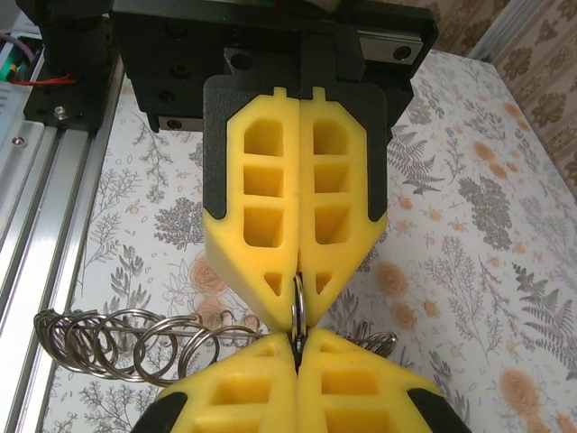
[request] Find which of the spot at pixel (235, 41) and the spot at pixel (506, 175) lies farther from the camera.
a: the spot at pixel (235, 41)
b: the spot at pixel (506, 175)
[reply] b
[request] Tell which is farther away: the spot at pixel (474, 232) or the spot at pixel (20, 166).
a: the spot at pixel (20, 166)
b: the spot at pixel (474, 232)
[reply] b
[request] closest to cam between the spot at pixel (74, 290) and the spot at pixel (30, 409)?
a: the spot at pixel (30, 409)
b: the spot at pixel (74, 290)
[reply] a
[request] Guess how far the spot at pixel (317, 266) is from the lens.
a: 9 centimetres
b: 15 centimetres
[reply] a
